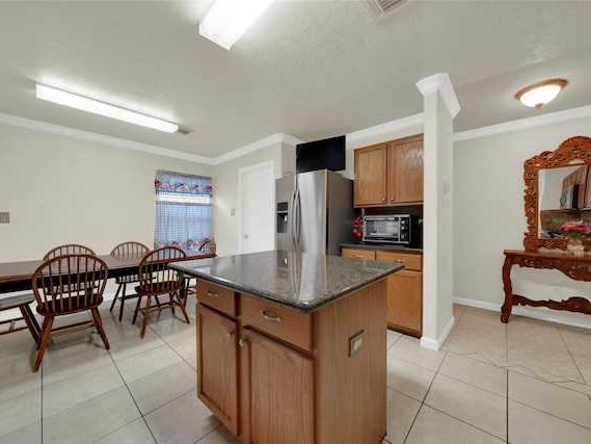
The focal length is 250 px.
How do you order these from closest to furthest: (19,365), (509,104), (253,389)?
(253,389), (19,365), (509,104)

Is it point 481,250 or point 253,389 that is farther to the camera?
point 481,250

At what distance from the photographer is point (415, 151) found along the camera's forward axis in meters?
2.65

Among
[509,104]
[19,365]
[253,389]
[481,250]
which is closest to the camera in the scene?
[253,389]

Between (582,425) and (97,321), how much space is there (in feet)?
11.7

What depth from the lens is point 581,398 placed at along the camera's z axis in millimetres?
1562

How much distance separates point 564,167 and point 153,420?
4.46 meters

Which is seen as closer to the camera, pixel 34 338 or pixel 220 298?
pixel 220 298

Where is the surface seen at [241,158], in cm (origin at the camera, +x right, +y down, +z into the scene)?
(-94, -111, 437)

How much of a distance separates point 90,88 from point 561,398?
14.8 ft

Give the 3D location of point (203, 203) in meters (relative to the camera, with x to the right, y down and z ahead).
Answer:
(-1.80, -0.37, 4.91)

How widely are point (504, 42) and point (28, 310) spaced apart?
14.8ft

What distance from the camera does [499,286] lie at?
3134mm

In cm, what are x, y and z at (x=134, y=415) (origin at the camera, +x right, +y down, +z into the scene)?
(-97, 116, 152)

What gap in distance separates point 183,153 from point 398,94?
12.3 feet

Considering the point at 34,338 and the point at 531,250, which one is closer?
the point at 34,338

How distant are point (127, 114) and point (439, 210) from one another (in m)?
3.47

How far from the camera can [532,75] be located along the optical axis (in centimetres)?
207

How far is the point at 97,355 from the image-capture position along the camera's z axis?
2.20 metres

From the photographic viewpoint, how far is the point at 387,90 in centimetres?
239

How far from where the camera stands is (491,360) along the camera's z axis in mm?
2024

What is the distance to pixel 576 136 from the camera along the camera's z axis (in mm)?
2656

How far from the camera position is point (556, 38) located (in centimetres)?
165
